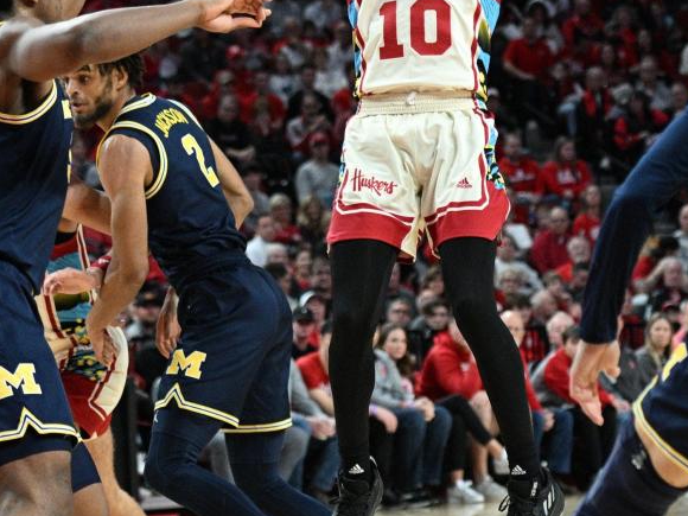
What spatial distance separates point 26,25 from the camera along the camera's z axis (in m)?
5.29

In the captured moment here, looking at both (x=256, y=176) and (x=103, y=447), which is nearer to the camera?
(x=103, y=447)

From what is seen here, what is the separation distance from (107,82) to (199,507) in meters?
1.53

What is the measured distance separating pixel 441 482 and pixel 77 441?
10.2 m

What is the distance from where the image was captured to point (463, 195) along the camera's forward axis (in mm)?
6702

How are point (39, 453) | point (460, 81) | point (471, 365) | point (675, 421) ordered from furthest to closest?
1. point (471, 365)
2. point (460, 81)
3. point (39, 453)
4. point (675, 421)

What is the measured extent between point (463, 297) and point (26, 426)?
1.88m

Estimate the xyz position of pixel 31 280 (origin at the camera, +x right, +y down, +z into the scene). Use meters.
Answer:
(-0.86, 0.06, 5.50)

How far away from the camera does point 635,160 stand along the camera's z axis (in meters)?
21.3

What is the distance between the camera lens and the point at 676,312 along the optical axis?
1709cm

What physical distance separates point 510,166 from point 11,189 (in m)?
15.0

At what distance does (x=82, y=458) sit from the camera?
20.0ft

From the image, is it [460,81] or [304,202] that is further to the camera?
[304,202]

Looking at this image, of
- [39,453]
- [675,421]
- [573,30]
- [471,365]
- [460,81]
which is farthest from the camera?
[573,30]

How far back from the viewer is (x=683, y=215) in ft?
62.0

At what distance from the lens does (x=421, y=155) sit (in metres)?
6.73

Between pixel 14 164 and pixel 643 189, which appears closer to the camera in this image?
pixel 643 189

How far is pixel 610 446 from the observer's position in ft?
53.5

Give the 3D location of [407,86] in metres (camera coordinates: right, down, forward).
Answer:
(0.22, -0.59, 6.77)

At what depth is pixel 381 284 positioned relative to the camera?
21.9 ft

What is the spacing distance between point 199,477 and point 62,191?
1739mm

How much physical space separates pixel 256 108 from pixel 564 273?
3681 mm

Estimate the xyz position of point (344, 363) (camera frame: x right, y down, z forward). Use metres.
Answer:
(0.00, 0.35, 6.64)
